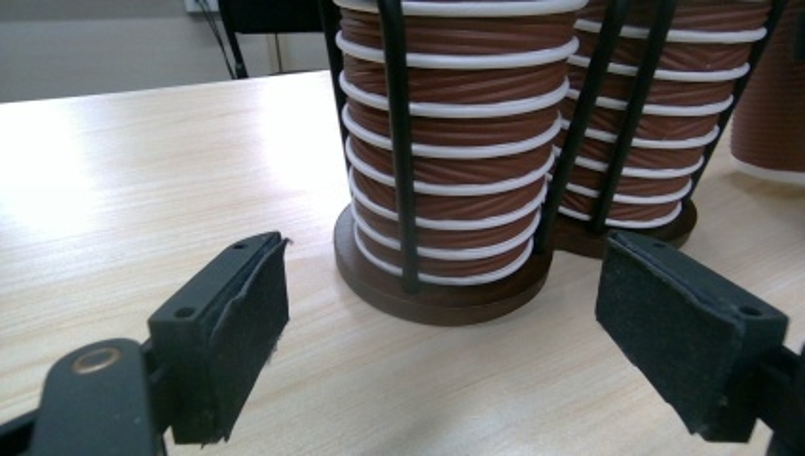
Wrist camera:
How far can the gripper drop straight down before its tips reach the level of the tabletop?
Approx. 60 millimeters.
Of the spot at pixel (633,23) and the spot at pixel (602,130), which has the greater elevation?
The spot at pixel (633,23).
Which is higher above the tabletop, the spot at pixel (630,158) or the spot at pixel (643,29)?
The spot at pixel (643,29).
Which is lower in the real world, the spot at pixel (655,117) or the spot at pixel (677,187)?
The spot at pixel (677,187).
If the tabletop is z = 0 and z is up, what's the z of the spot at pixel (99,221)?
Approx. 0 millimeters.
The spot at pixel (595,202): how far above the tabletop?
Approx. 29 millimeters.
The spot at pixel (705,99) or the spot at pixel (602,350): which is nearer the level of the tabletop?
The spot at pixel (602,350).
